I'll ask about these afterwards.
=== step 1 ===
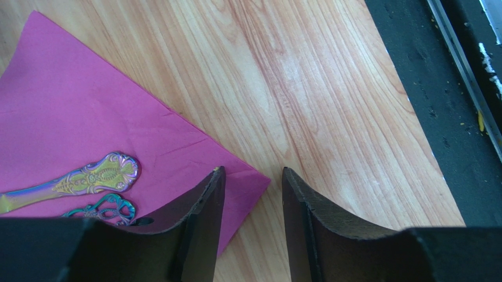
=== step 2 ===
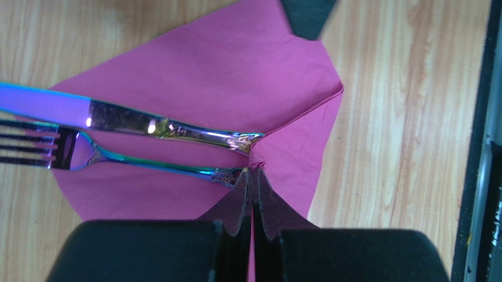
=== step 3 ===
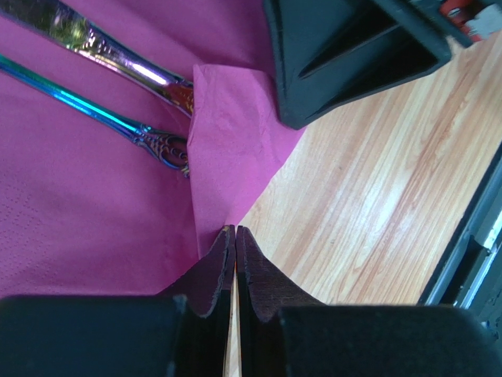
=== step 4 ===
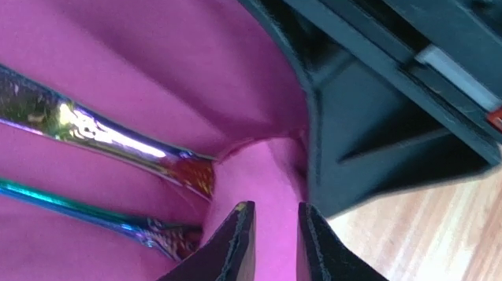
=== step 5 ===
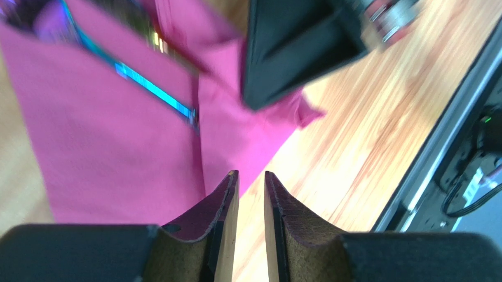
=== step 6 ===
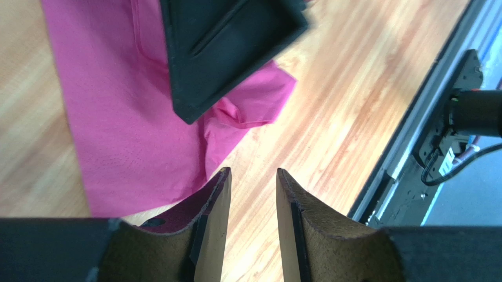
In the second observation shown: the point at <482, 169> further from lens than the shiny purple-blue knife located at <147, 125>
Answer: Yes
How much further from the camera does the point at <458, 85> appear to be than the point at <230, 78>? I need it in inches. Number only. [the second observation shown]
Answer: 1.6
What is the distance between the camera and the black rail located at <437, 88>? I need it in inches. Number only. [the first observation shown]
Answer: 6.0
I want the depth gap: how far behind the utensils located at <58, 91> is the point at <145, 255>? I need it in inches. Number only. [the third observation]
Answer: 1.0
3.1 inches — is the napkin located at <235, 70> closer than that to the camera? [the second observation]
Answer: No
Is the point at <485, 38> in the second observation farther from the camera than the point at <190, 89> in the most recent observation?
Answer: Yes
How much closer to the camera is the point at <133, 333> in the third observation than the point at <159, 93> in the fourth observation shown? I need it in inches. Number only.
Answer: 6.2
